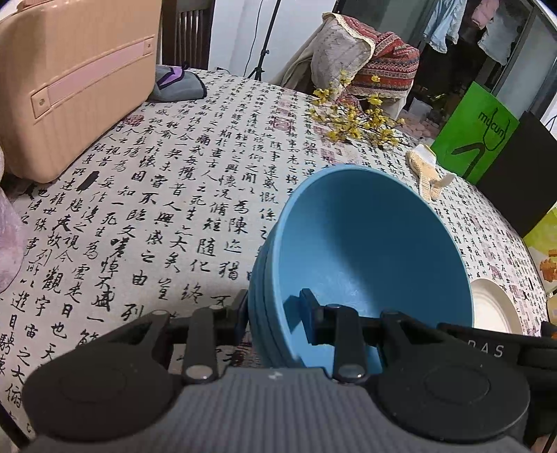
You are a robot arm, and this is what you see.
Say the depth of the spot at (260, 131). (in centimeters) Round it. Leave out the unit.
45
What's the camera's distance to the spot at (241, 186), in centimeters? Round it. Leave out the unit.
35
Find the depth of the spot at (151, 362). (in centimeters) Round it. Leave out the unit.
6
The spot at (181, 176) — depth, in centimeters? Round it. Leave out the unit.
33
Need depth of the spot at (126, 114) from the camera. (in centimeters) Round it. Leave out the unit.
37
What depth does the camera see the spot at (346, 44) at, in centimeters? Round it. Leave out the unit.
82
